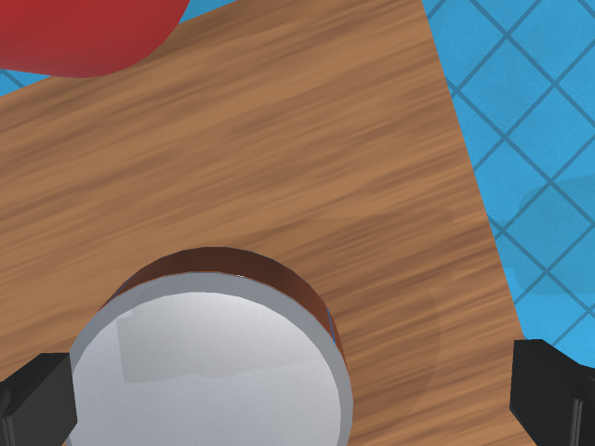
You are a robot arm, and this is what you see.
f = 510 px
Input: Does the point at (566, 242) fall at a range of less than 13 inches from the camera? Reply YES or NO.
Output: YES
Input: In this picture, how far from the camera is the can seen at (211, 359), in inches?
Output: 5.5 inches
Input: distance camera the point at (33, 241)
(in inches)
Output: 6.6 inches
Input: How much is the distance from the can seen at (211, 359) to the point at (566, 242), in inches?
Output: 4.8 inches
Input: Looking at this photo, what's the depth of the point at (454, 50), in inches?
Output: 6.2 inches
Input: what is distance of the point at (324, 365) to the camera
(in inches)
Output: 5.5 inches
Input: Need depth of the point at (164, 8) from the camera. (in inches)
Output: 5.3 inches
